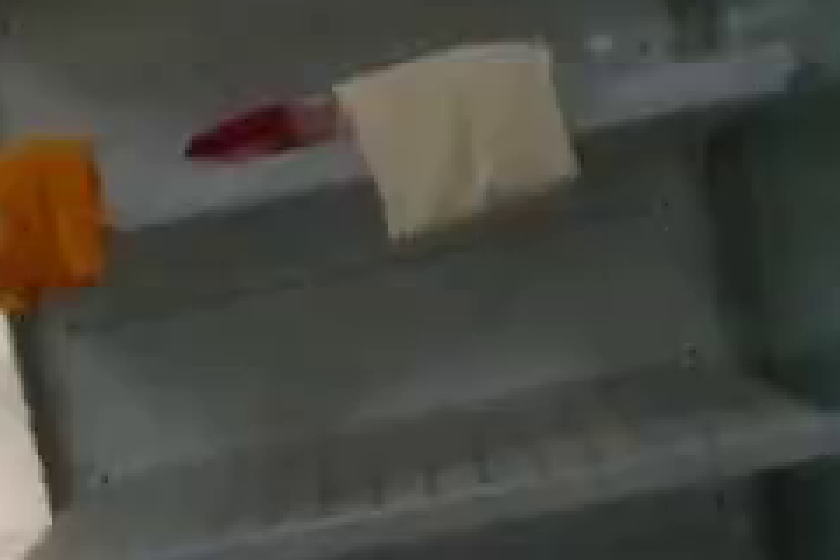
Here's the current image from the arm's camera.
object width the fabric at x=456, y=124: 19 cm.
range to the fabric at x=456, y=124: 111 cm.
